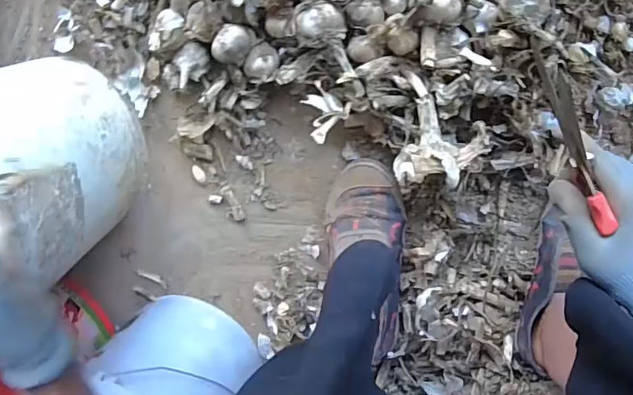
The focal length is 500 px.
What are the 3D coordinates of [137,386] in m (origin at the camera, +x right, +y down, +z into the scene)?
(-0.211, 0.221, 0.526)

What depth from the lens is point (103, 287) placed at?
2.469ft

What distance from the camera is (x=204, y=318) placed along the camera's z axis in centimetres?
70.9

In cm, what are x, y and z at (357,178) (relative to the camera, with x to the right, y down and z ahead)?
(4.5, -2.1, 55.6)

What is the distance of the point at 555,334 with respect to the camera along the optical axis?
0.471 m

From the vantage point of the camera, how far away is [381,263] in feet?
1.248

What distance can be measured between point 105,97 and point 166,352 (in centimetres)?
33.0

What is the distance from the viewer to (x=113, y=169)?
1.932 feet

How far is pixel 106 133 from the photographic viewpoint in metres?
0.573

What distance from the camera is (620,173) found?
310 mm

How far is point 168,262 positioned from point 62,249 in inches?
9.24

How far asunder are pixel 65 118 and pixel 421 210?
0.427m

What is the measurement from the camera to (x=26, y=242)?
16.80 inches

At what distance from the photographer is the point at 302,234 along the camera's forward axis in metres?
0.632

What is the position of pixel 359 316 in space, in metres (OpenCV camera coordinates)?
(0.025, 0.073, 0.298)
